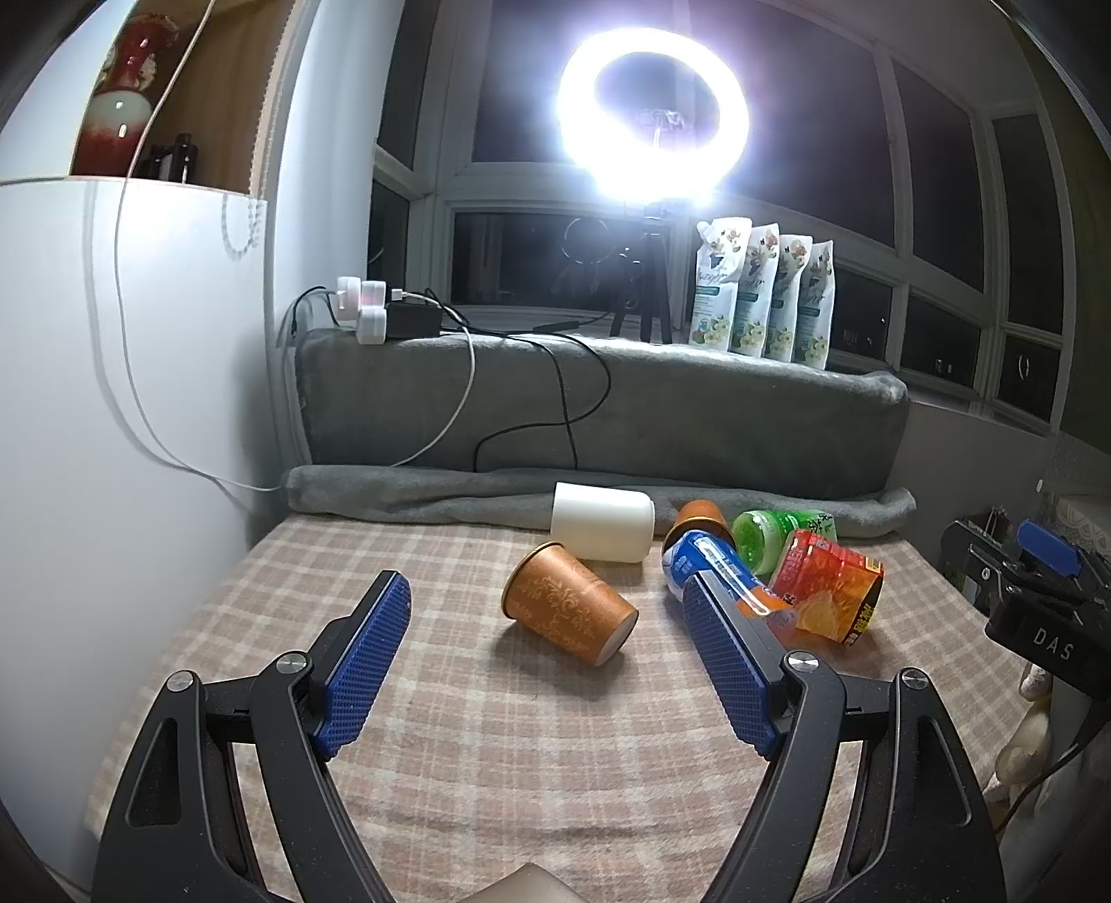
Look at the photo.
(1) Can you tell how far the white cup at pixel (599, 525) is from the camera?
Options: 195 millimetres | 785 millimetres | 391 millimetres
Solution: 391 millimetres
(2) Give your best guess for how wide the white cup at pixel (599, 525) is.
Options: 97 millimetres | 709 millimetres | 365 millimetres | 188 millimetres
Solution: 97 millimetres
(3) Do you think the brown patterned paper cup at pixel (553, 594) or the grey blanket at pixel (364, 493) is closer to the camera?
Options: the brown patterned paper cup | the grey blanket
Solution: the brown patterned paper cup
